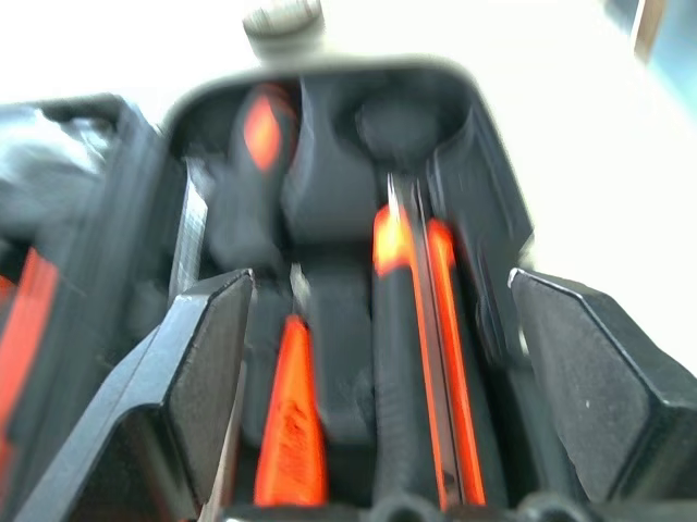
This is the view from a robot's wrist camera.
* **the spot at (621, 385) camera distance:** 6.3 centimeters
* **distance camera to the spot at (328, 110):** 18.3 centimeters
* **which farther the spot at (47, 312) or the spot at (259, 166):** the spot at (259, 166)
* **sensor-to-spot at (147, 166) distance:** 17.3 centimeters
